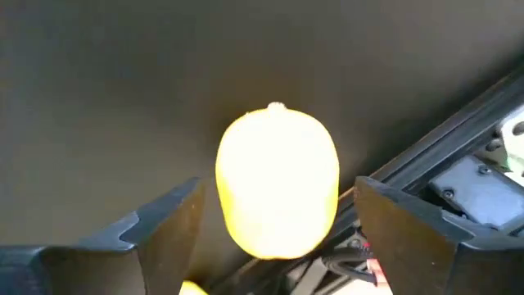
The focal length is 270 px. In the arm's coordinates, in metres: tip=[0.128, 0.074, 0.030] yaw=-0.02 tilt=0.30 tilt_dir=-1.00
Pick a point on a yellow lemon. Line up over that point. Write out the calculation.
Yellow lemon: pixel (277, 180)
Going straight down, the gripper lands at: (286, 193)
Gap right in the picture ≈ -0.005 m
Gap up in the picture ≈ 0.012 m
Picture right, in the arm's axes = (cos(yaw), sin(yaw)) = (cos(-0.02), sin(-0.02)) = (1.000, -0.020)
Picture up, in the arm's axes = (-sin(yaw), cos(yaw)) = (0.020, 1.000)
Move = gap right × picture right + gap up × picture up = -0.005 × (1.000, -0.020) + 0.012 × (0.020, 1.000) = (-0.005, 0.012) m
Goal = tip + move = (0.128, 0.074) + (-0.005, 0.012) = (0.123, 0.086) m
Distance to move = √((-0.005)² + 0.012²) = 0.013 m
Already lined up (within 0.02 m)? 0.013 < 0.02, so yes
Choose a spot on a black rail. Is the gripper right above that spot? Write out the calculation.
Black rail: pixel (458, 130)
Going straight down, the gripper lands at: (286, 193)
Gap right in the picture ≈ 0.118 m
Gap up in the picture ≈ -0.005 m (measured parallel to the ground, though from here the point appears above the landing spot)
Picture right, in the arm's axes = (cos(yaw), sin(yaw)) = (cos(-0.02), sin(-0.02)) = (1.000, -0.020)
Picture up, in the arm's axes = (-sin(yaw), cos(yaw)) = (0.020, 1.000)
Move = gap right × picture right + gap up × picture up = 0.118 × (1.000, -0.020) + (-0.005) × (0.020, 1.000) = (0.118, -0.007) m
Goal = tip + move = (0.128, 0.074) + (0.118, -0.007) = (0.246, 0.067) m
Distance to move = √(0.118² + (-0.007)²) = 0.118 m
Lined up (within 0.02 m)? 0.118 ≥ 0.02, so no
